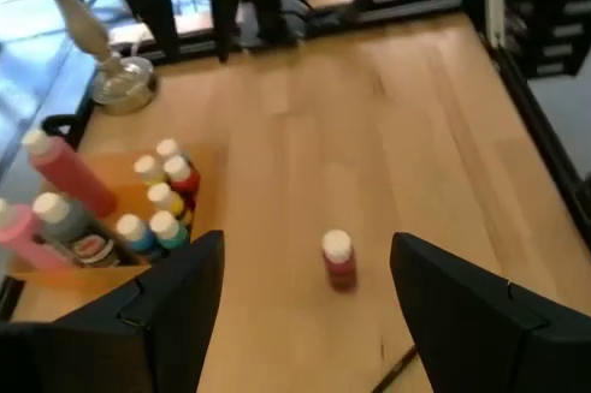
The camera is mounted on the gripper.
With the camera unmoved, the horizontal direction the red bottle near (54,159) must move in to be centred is right.
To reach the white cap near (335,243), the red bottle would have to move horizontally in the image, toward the right.
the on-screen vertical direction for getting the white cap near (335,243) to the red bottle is up
